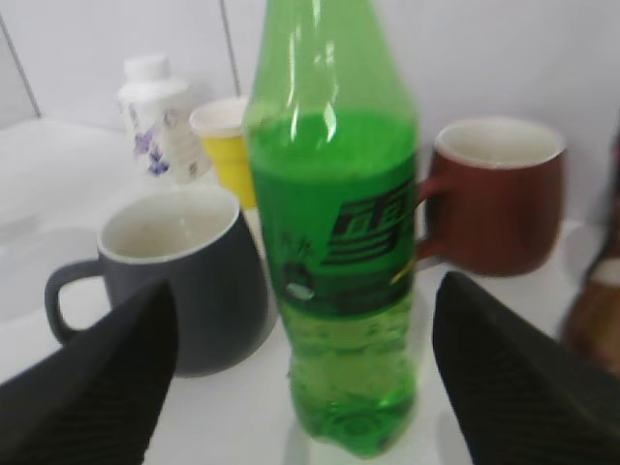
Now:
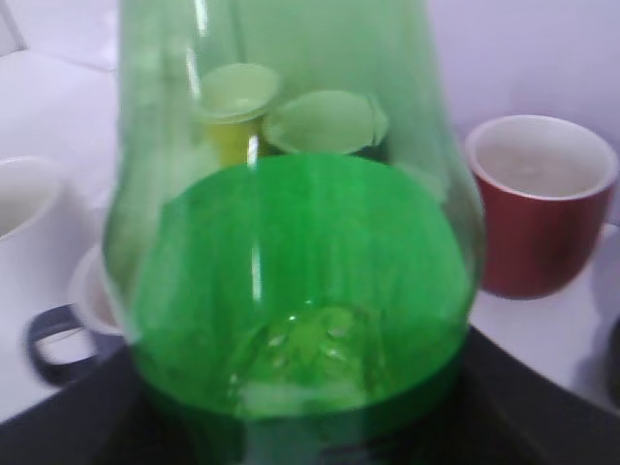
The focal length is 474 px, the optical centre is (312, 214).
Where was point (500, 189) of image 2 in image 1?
[468, 165]
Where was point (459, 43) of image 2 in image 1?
[428, 67]
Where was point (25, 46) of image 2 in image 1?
[42, 113]
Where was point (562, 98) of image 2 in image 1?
[518, 106]
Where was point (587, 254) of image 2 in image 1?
[554, 230]
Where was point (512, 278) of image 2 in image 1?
[489, 253]
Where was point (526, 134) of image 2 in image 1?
[489, 131]
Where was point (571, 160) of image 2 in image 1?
[529, 148]
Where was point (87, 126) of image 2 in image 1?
[97, 169]
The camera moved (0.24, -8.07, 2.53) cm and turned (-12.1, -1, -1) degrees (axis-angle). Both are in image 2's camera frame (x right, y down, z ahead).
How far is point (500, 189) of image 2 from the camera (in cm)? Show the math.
In image 1: (468, 165)
Lens distortion: small
Corrected for the turn = (468, 165) rotated by (12.1, 1, 1) degrees = (486, 62)
Shift in y = 62 - 189 = -127 px
Pixels from centre = 62 - 214 = -152 px
Depth = (focal length * move down - pixels from centre * move ahead) / shift = (474 * (-8.07) - (-152) * 2.53) / (-127) = (-3825.18 - (-384.56)) / (-127) = -3440.62 / (-127) = 27.1 cm
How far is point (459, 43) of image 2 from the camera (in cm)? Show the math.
In image 1: (428, 67)
Lens distortion: small
Corrected for the turn = (428, 67) rotated by (12.1, 1, 1) degrees = (452, -51)
Shift in y = -51 - 43 = -94 px
Pixels from centre = -51 - 214 = -265 px
Depth = (focal length * move down - pixels from centre * move ahead) / shift = (474 * (-8.07) - (-265) * 2.53) / (-94) = (-3825.18 - (-670.45)) / (-94) = -3154.73 / (-94) = 33.6 cm
